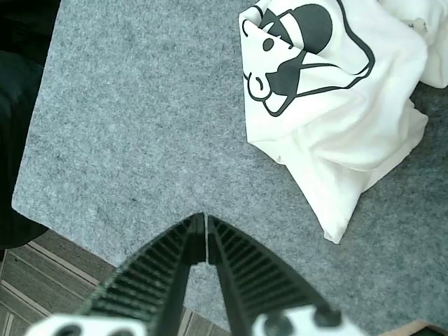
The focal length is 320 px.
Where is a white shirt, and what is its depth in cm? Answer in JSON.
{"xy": [329, 105], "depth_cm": 21.7}
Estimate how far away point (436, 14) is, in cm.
20.8
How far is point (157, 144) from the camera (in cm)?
31.9
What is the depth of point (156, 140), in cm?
31.9
